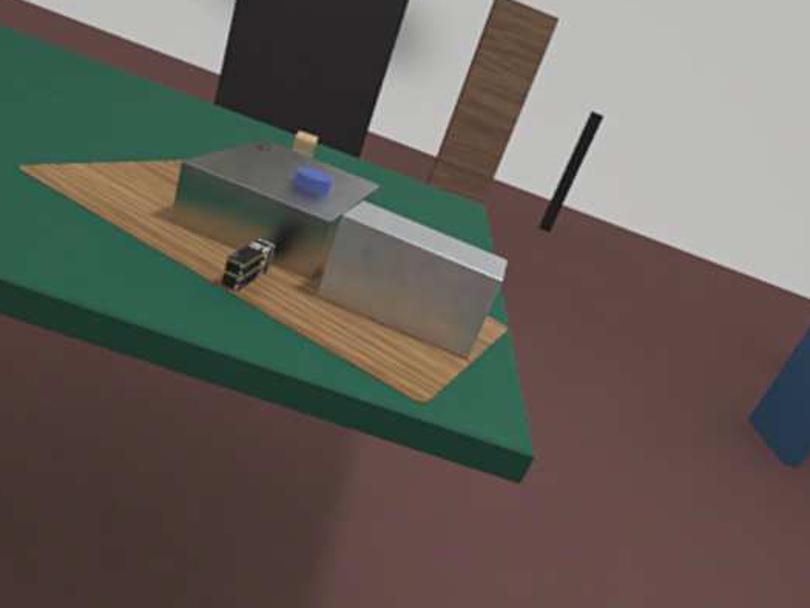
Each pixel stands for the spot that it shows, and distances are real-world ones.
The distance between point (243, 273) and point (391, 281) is 118 millimetres.
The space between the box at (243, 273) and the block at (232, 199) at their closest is 16 millimetres.
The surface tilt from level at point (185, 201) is 90 deg.
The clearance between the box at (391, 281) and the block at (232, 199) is 14 millimetres.
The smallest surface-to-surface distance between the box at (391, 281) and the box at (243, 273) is 49 millimetres.
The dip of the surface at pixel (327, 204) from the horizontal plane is 0 deg.
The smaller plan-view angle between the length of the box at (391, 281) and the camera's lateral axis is 13 deg.
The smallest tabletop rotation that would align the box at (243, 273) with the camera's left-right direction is 77 deg.
